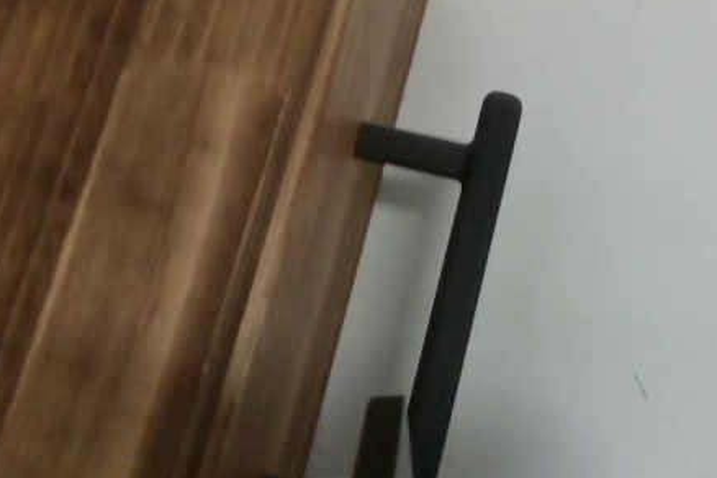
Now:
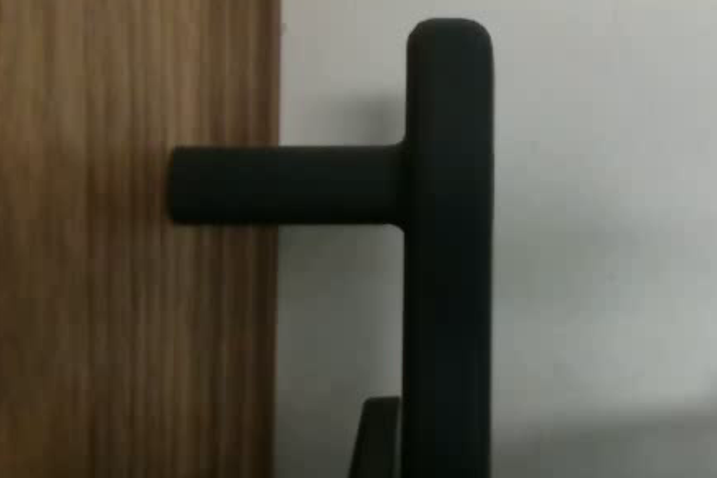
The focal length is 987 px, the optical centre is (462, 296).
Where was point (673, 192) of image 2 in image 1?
[602, 227]
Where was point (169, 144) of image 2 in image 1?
[362, 117]
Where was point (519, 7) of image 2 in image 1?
[539, 111]
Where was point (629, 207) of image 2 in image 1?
[576, 230]
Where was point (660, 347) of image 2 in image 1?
[577, 309]
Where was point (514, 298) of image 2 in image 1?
[502, 266]
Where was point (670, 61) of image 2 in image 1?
[615, 158]
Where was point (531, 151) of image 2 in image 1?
[529, 188]
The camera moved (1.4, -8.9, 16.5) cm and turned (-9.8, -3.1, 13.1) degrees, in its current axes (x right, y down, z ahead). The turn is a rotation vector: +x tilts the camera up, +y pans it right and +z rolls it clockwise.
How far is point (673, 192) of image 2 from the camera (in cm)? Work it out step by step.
In image 1: (602, 227)
Lens distortion: small
Without the rotation = (602, 227) rotated by (9.8, 3.1, -13.1) degrees = (622, 16)
Parallax in y = 16 - 192 = -176 px
Pixels from centre = 16 - 296 = -280 px
Depth = (focal length * move down - pixels from centre * move ahead) / parallax = (987 * (-8.9) - (-280) * 16.5) / (-176) = (-8784.3 - (-4620)) / (-176) = -4164.3 / (-176) = 23.7 cm
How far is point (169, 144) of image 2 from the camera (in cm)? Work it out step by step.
In image 1: (362, 117)
Lens distortion: small
Without the rotation = (362, 117) rotated by (9.8, 3.1, -13.1) degrees = (353, -39)
Parallax in x = 353 - 169 = 184 px
Pixels from centre = 353 - 462 = -109 px
Depth = (focal length * move right - pixels from centre * move ahead) / parallax = (987 * 1.4 - (-109) * 16.5) / 184 = (1381.8 - (-1798.5)) / 184 = 3180.3 / 184 = 17.3 cm
